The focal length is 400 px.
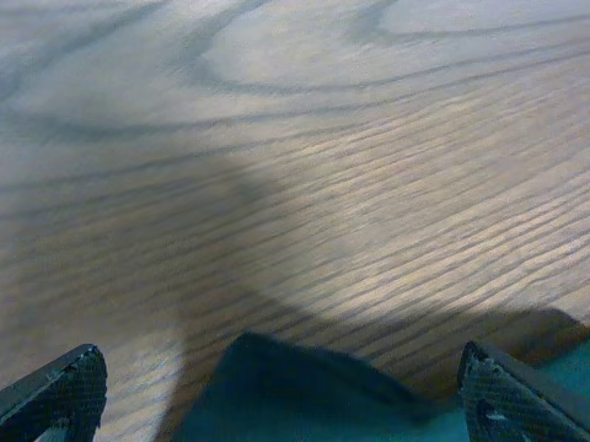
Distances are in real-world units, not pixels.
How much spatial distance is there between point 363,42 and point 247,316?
6.59 inches

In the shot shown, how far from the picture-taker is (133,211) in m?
0.17

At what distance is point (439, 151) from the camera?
225mm

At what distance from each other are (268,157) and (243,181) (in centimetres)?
1.8

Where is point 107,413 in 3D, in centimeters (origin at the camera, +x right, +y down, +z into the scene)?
(-7.0, 7.2, 14.5)

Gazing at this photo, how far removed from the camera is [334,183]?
0.20m

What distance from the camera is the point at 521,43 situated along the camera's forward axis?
0.27 meters

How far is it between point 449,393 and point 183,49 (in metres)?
0.21

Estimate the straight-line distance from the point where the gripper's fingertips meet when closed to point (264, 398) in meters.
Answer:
0.07

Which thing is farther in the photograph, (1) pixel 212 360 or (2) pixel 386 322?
(2) pixel 386 322

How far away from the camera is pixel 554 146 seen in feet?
0.82

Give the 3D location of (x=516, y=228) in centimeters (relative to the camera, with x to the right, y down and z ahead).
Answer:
(12.1, 0.4, 22.4)

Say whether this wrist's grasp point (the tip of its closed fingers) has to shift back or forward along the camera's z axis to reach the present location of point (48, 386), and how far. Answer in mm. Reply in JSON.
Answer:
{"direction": "back", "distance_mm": 24}

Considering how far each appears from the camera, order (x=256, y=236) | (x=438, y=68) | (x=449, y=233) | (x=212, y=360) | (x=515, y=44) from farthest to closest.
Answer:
(x=515, y=44) → (x=438, y=68) → (x=449, y=233) → (x=256, y=236) → (x=212, y=360)

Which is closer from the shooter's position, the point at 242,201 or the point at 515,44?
the point at 242,201

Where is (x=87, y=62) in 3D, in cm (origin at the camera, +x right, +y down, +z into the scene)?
(-9.7, -7.5, 18.1)

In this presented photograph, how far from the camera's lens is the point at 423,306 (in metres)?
0.20

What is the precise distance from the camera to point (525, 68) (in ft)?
0.87

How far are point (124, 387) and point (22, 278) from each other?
0.06m

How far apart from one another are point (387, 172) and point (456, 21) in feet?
0.41

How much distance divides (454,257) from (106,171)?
0.565ft

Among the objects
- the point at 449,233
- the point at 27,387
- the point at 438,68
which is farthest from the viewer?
the point at 438,68

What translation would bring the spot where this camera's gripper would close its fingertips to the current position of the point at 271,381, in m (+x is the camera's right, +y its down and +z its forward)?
(-0.004, 0.031, 0.065)

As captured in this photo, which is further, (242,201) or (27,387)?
(242,201)

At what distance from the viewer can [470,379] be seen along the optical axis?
3.65 inches

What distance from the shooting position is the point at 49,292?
15.0 centimetres

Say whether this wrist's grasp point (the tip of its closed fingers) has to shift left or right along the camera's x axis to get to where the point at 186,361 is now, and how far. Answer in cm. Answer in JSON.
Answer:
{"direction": "left", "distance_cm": 3.8}
